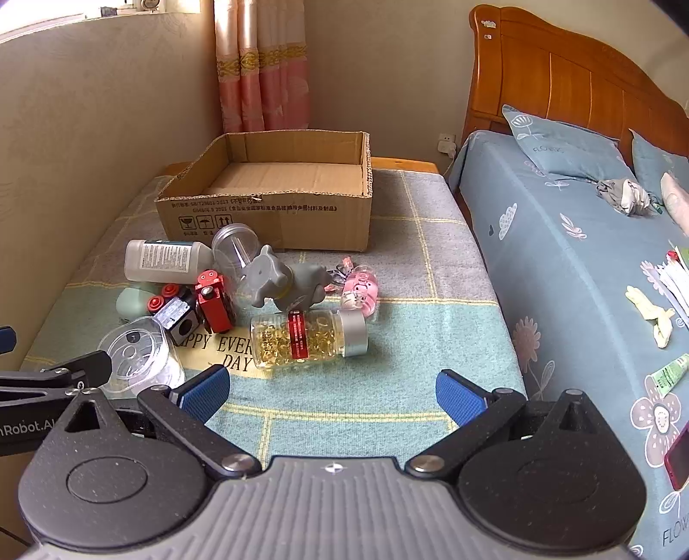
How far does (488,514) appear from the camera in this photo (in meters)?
0.039

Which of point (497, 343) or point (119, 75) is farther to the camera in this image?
point (119, 75)

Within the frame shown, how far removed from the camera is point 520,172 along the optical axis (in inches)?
33.81

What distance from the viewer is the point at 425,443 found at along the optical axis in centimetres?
22.3

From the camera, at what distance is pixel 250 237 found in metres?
0.340

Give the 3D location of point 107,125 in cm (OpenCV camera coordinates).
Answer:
(-37.6, -28.5, 37.9)

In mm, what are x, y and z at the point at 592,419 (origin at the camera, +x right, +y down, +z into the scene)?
(72, 34, 62)

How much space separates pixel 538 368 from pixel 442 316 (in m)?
0.532

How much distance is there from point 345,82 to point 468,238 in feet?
4.015

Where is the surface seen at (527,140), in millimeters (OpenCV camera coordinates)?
(753, -600, 967)

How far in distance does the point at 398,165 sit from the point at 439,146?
1.061m

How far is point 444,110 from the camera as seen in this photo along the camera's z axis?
127.7 cm

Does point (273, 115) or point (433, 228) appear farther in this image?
point (273, 115)

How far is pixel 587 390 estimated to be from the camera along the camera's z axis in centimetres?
45.7

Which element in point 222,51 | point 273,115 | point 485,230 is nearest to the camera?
point 222,51

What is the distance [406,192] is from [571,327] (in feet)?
1.504

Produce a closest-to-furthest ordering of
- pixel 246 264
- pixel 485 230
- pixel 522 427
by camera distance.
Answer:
pixel 522 427, pixel 246 264, pixel 485 230

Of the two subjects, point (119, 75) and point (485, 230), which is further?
point (485, 230)

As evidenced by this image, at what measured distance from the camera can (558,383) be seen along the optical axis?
1.827ft

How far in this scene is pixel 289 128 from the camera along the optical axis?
3.390ft

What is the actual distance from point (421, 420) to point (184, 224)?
33.0cm

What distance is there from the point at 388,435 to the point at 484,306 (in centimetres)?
18.1

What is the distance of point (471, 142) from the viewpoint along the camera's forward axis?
3.786 ft
